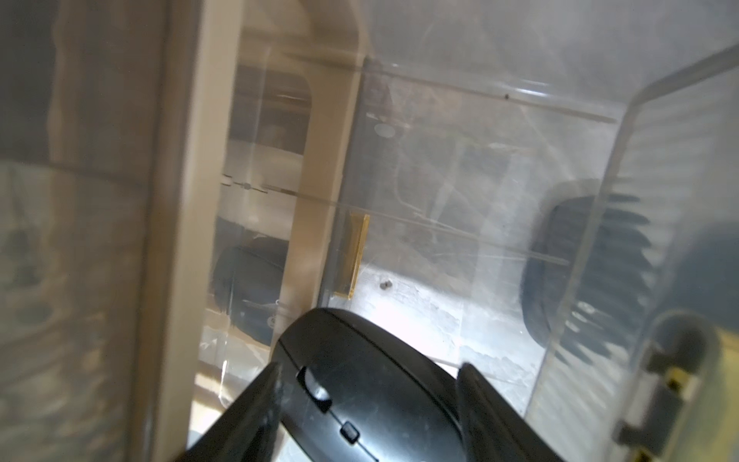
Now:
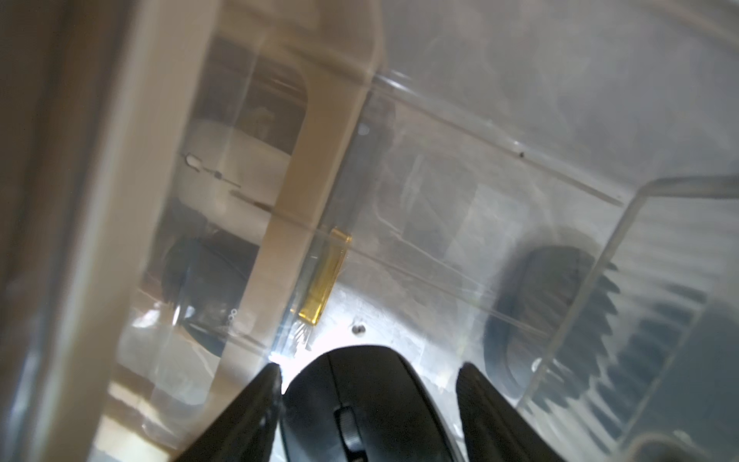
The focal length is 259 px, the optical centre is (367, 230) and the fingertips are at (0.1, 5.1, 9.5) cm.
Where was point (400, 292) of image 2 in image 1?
[432, 268]
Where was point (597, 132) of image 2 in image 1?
[595, 64]
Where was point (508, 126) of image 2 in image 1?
[503, 76]
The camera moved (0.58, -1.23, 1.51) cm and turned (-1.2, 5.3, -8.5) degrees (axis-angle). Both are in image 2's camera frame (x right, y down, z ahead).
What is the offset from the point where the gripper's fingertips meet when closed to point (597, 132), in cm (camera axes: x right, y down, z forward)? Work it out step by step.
In image 1: (595, 64)
Lens distortion: small, but non-square pixels can throw off triangulation
Depth by eye ~ 16.3 cm
Right of the camera ~ 14.5 cm
Down from the camera ~ -5.8 cm
From the fingertips = (right, down, depth) - fingertips = (14.5, -5.8, 16.3) - (0.1, 5.1, 9.5) = (14.4, -10.9, 6.8) cm
Would the fingertips close on that exact spot? no
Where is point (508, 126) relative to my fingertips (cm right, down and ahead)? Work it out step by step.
In image 1: (503, 76)
Lens distortion: small, but non-square pixels can throw off triangulation
Depth by eye ~ 17.0 cm
Right of the camera ~ 9.2 cm
Down from the camera ~ -6.4 cm
From the fingertips = (right, down, depth) - fingertips = (9.2, -6.4, 17.0) - (0.1, 5.1, 9.5) = (9.1, -11.5, 7.5) cm
Would the fingertips close on that exact spot? no
